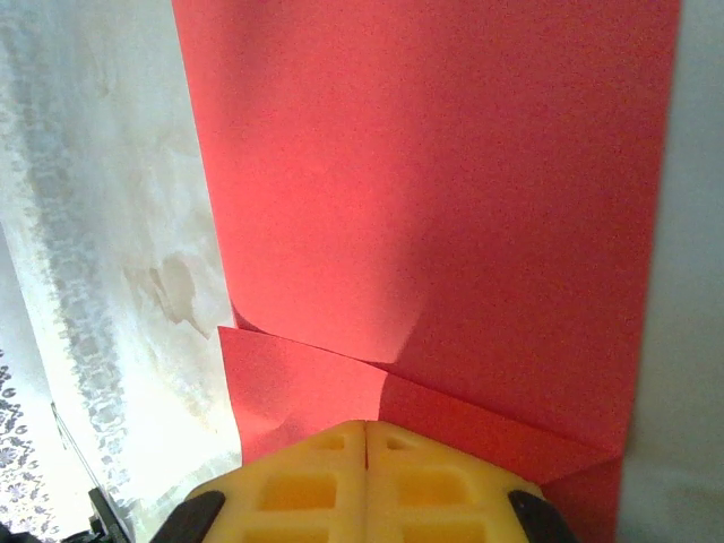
For this image, is the camera closer to the surface at [265, 241] or not, when compared with the surface at [388, 114]?
No.
Find the depth of the surface at [68, 26]. (in cm) Just the number.
16.9
i need the depth for the surface at [505, 399]
(in cm) Just the number.
6.7
Could you estimate how far the surface at [103, 457] is from the camera (cm)? Just the number.
40.5
Is the surface at [199, 183] or the surface at [217, 423] the nearer one?
surface at [199, 183]
